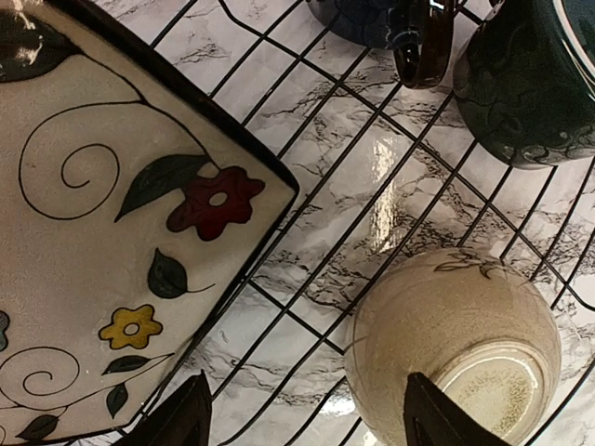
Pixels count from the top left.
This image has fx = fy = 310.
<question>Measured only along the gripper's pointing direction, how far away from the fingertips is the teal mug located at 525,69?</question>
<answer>Around 1.7 inches</answer>
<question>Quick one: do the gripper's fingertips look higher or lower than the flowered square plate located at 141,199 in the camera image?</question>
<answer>Lower</answer>
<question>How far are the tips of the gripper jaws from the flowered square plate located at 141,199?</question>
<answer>Around 3.5 inches</answer>
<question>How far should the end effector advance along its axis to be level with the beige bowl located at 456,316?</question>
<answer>Around 0.8 inches</answer>
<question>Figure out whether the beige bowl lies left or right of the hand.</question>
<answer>Right</answer>
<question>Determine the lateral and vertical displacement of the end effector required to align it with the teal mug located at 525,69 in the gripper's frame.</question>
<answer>Right 3.3 inches, up 4.2 inches</answer>
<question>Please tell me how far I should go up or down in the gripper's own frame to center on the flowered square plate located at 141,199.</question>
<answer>Up 2.1 inches</answer>
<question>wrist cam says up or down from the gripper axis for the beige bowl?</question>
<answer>Up</answer>
